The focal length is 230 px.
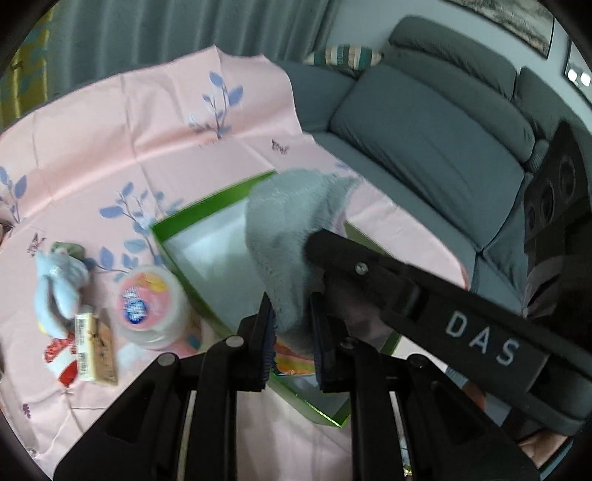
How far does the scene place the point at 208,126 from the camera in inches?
18.48

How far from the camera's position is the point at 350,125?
26.54 inches

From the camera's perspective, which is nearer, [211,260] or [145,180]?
[211,260]

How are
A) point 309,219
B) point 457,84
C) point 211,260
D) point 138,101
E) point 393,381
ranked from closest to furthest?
1. point 393,381
2. point 309,219
3. point 211,260
4. point 138,101
5. point 457,84

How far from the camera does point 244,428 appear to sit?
0.544 ft

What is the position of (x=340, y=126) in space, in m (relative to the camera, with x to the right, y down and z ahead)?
(0.152, -0.402, 0.706)

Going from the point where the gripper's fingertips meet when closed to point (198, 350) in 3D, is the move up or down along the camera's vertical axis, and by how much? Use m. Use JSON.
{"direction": "down", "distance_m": 0.082}

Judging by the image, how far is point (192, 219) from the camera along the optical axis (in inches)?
10.19

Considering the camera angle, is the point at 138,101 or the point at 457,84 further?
the point at 457,84

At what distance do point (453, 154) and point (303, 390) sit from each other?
0.685 metres

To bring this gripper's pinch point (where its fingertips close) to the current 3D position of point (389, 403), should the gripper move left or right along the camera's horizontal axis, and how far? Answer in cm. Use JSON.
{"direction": "right", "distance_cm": 2.6}

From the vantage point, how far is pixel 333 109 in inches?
28.53

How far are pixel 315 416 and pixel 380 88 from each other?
858mm

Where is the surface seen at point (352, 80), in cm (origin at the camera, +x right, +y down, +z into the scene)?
(23.9, -68.6, 75.8)

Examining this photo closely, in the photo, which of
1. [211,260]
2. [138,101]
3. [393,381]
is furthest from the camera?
[138,101]

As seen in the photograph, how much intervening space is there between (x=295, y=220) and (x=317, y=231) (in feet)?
0.049

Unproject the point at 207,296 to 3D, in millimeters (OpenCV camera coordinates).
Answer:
(-107, 65, 254)

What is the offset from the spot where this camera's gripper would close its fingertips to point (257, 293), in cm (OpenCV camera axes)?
(-4.8, 2.8, 14.3)

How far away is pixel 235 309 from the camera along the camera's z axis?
0.252 meters

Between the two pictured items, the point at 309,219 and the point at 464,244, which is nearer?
the point at 309,219

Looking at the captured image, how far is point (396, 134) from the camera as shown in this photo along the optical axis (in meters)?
0.588

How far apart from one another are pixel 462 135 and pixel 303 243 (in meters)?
0.713

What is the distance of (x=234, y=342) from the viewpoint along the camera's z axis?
0.249ft

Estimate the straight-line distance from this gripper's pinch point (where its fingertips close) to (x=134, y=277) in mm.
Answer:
126

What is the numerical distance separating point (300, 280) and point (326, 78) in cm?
84.7

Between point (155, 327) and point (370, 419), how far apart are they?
0.466 ft

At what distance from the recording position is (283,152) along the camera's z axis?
52.9cm
